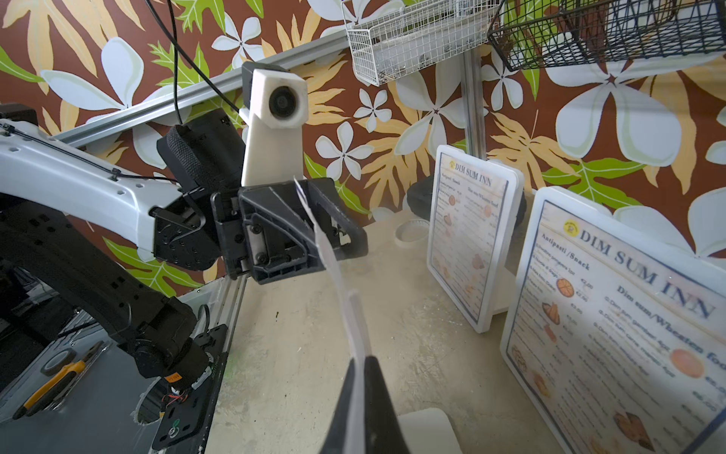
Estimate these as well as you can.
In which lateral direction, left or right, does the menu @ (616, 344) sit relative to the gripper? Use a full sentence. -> To line up with the menu @ (616, 344), the gripper must shift right.
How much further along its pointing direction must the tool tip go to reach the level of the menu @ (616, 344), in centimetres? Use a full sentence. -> Along the gripper's pointing direction, the menu @ (616, 344) lies ahead of the fingertips by 6.8 cm.
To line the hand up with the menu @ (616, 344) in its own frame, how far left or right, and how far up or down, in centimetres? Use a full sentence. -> The in-plane displacement from the gripper axis to the menu @ (616, 344) amounts to 18.3 cm to the right and 6.5 cm down.
